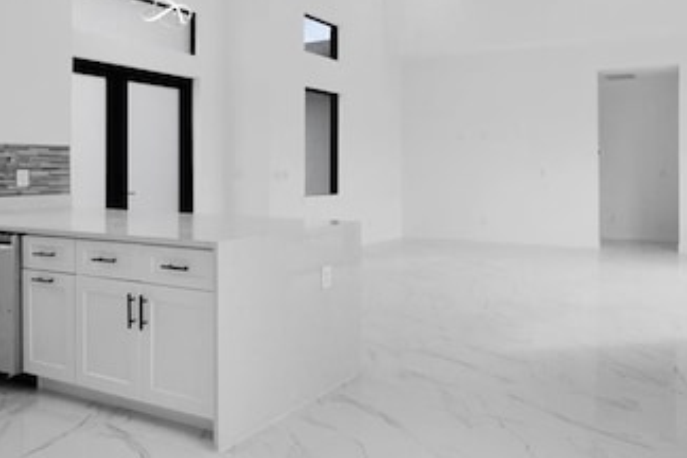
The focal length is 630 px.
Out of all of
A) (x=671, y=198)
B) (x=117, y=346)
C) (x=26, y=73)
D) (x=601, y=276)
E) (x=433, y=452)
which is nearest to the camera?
(x=433, y=452)

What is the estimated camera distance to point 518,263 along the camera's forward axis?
697 centimetres

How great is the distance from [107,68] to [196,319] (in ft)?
13.7

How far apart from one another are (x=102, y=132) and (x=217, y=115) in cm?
131

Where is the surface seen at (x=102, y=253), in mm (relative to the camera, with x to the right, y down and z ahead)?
(-1038, 91, 3065)

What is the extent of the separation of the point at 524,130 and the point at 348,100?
2.47 m

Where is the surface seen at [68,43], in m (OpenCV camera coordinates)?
(-1.89, -1.34, 4.75)

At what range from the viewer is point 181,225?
10.5 feet

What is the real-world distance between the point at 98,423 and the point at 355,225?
1403 mm

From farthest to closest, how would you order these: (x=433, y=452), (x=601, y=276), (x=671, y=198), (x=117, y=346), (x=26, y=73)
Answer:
(x=671, y=198) → (x=601, y=276) → (x=26, y=73) → (x=117, y=346) → (x=433, y=452)

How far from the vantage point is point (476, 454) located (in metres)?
2.49

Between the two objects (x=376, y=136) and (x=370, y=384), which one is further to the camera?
(x=376, y=136)

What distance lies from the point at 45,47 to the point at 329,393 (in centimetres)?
316

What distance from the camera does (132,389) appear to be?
3.01 metres

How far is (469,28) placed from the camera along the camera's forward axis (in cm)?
826

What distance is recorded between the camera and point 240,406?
9.03ft

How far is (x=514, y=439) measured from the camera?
8.49 ft

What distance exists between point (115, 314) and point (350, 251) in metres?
1.08

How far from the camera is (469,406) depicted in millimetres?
2974

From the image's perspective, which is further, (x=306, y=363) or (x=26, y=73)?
(x=26, y=73)

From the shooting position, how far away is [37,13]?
14.9 feet

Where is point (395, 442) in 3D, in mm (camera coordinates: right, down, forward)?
(233, 858, 2649)

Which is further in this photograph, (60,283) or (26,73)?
(26,73)
